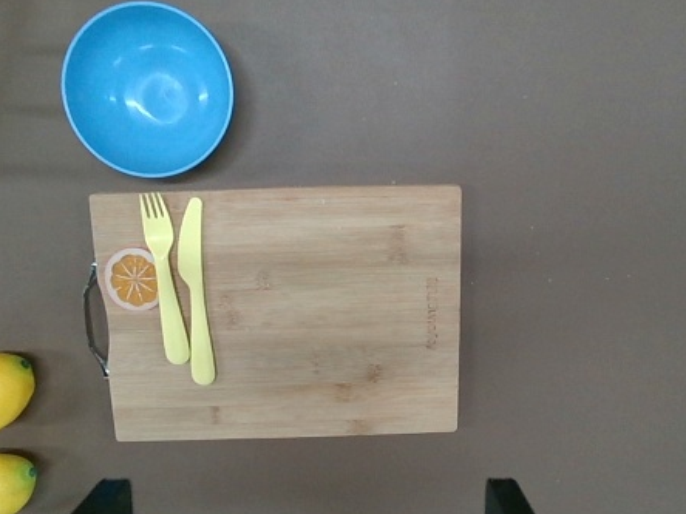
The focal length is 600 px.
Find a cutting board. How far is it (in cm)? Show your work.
Pixel: (312, 337)
Edge pixels: (106, 317), (459, 308)
Span in pixels = sqrt((459 - 106)^2 + (317 - 308)^2) = 353 px
True span: about 32.6 cm
Depth = focal length * true span / span in pixels = 600 * 32.6 / 353 = 55.4 cm
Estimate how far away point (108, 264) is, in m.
0.539
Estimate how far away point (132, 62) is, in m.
0.499
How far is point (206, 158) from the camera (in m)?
0.538
